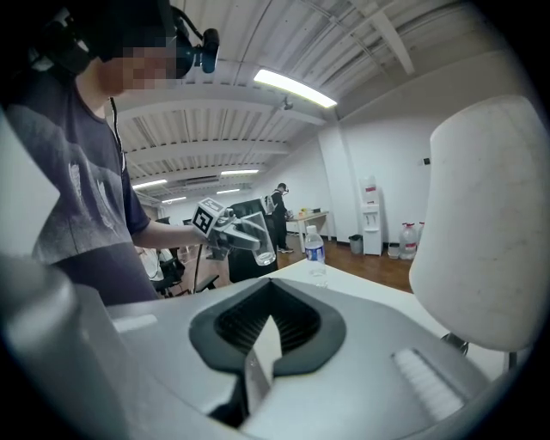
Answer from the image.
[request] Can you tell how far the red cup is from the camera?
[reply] Red cup not found.
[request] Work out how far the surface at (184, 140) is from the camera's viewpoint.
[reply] ~2.48 meters.
